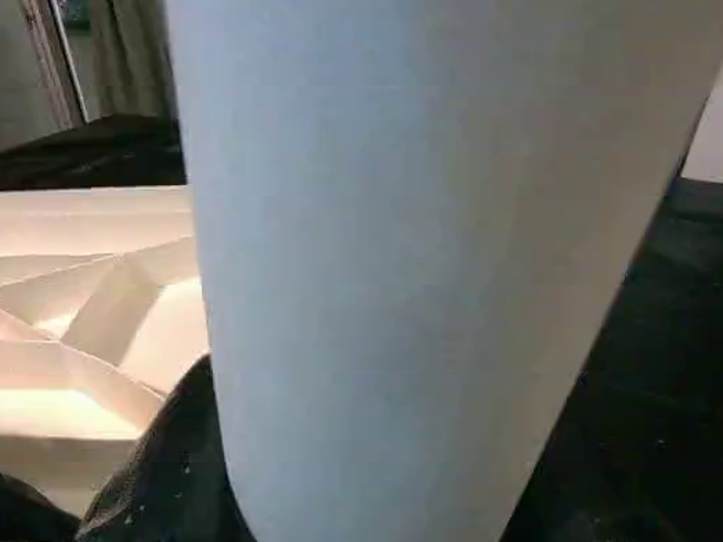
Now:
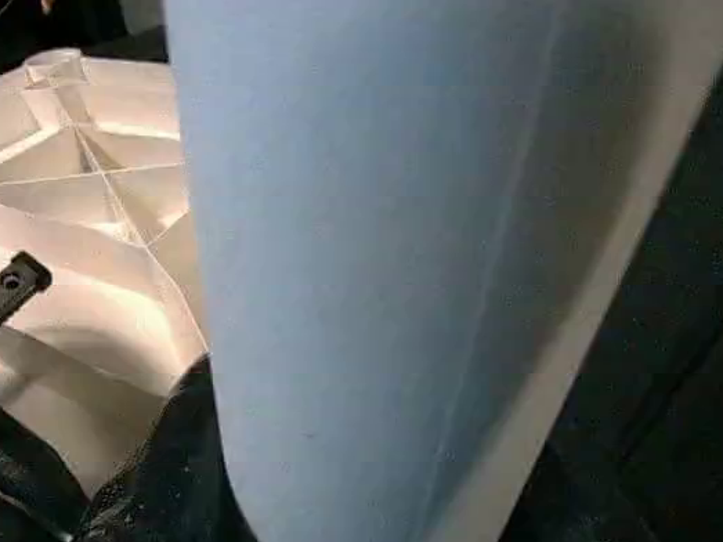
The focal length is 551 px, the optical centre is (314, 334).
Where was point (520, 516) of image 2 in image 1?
on the gripper
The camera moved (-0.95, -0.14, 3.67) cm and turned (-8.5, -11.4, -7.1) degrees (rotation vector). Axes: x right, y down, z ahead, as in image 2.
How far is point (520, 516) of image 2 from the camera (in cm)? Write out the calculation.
Same point in image 1: it moves with the camera, so can't triangulate
Depth ≈ 7.3 cm
